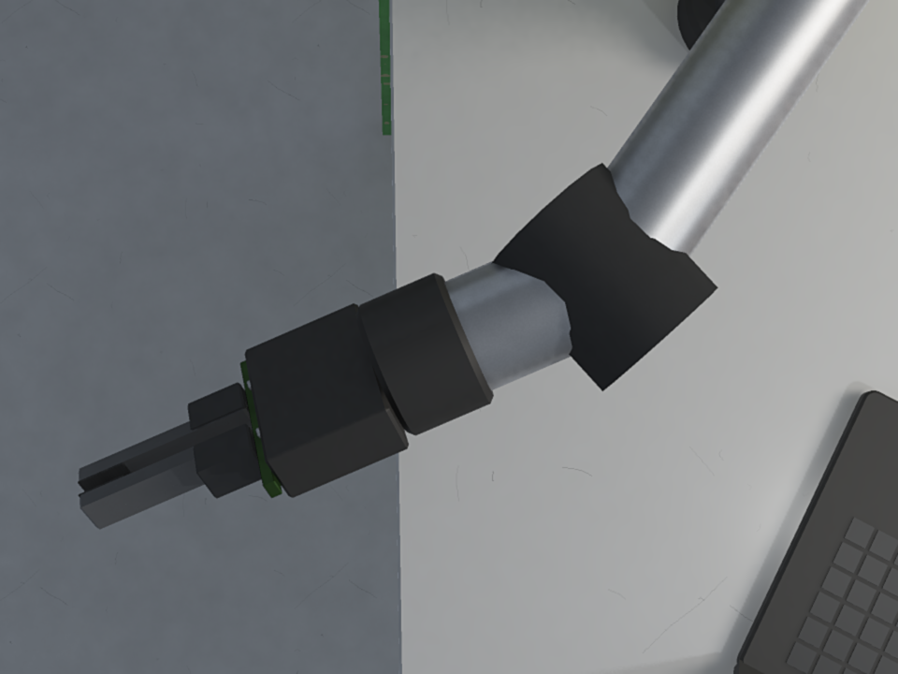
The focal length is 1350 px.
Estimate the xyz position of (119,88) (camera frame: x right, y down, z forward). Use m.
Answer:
(-0.430, -0.324, 1.757)

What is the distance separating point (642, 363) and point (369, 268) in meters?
0.822

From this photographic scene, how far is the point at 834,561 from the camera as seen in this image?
0.929 metres

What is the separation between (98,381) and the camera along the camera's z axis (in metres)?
1.700

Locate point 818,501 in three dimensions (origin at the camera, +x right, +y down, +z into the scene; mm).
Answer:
(256, 114, 935)

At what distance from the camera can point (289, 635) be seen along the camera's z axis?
1.664 meters

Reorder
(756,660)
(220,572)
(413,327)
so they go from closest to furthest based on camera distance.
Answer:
1. (413,327)
2. (756,660)
3. (220,572)

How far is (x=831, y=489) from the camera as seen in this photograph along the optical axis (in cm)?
93.7

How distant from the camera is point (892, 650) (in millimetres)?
921

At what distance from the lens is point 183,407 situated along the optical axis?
1.700 meters

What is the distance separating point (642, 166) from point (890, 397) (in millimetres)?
413

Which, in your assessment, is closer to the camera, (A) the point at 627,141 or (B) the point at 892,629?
(A) the point at 627,141

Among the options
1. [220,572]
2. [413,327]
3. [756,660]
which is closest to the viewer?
[413,327]

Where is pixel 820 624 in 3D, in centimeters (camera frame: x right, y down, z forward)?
(25.5, 19.7, 92.2)

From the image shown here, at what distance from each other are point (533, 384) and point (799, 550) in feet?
0.709

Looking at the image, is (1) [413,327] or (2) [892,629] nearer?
(1) [413,327]

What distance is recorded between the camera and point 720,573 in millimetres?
938

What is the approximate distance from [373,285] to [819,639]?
92.5cm

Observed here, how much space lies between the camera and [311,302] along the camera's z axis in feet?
5.662

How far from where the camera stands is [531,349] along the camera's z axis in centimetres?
62.4

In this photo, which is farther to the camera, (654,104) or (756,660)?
(756,660)

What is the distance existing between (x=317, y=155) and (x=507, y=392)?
876mm

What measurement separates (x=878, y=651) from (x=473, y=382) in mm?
457
